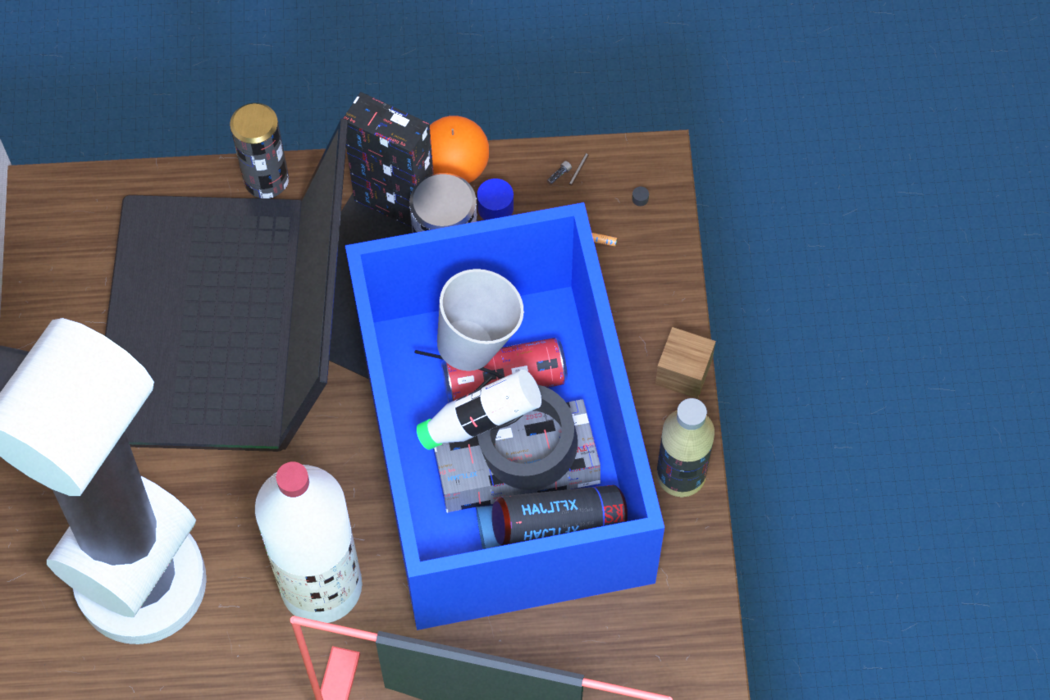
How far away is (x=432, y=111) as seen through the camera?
11.316 ft

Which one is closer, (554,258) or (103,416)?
(103,416)

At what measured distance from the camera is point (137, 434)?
235.0 cm

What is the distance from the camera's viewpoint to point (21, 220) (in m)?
2.479

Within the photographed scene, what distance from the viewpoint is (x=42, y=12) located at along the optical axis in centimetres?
353.2

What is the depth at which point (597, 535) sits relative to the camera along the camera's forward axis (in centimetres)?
212.9

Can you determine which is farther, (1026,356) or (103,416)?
(1026,356)

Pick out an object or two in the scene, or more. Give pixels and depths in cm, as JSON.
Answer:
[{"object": "laptop", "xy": [229, 311], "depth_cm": 241.4}, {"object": "cup", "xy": [477, 318], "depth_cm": 231.2}]

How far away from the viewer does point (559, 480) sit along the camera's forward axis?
2.295 m

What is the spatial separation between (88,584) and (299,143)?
4.621ft

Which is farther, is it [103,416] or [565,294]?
[565,294]

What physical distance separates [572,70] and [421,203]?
1176mm

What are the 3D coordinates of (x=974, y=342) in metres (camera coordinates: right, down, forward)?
(0.690, -0.012, 3.272)

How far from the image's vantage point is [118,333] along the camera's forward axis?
240.3 centimetres

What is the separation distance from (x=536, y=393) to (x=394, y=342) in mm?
258

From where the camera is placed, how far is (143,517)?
2.065 m

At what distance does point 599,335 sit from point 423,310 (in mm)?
249

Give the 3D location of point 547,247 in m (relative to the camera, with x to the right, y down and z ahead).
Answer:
(0.025, -0.113, 2.337)
